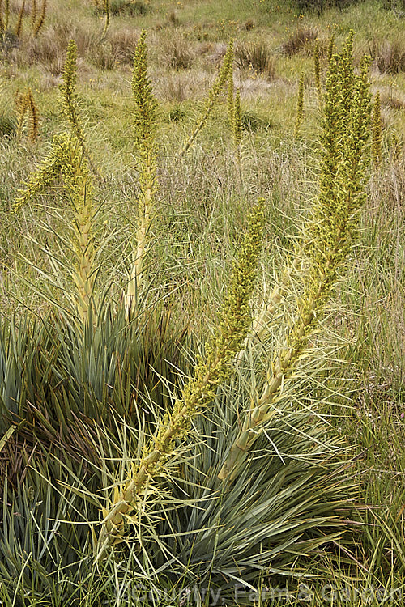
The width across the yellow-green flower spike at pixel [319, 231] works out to 0.13 m.
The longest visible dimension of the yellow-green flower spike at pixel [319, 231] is 1.25 m.
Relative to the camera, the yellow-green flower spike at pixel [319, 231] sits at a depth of 2.27 m.
